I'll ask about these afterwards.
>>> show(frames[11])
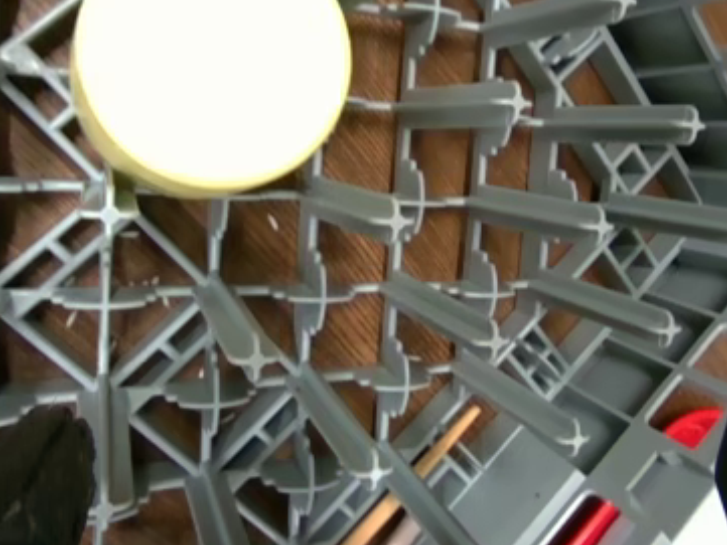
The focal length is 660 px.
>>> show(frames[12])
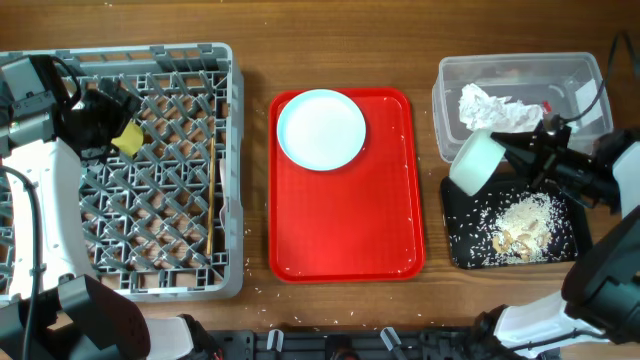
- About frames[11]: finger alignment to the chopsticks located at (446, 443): right: 1.9 cm, down: 14.8 cm
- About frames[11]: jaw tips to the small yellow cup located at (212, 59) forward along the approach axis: 6.4 cm
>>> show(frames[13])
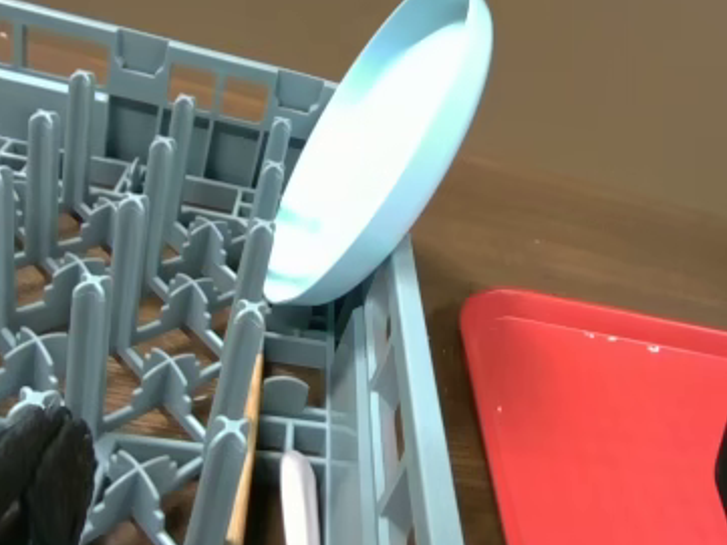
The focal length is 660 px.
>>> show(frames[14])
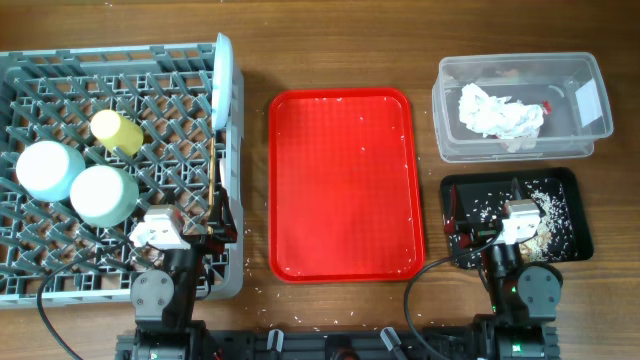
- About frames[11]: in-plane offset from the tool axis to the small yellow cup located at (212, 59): left: 3.9 cm, up: 4.1 cm
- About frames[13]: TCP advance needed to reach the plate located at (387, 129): 25.8 cm
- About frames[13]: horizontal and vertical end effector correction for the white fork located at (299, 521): left: 3.9 cm, down: 13.9 cm
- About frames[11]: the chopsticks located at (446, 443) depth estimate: 29.0 cm
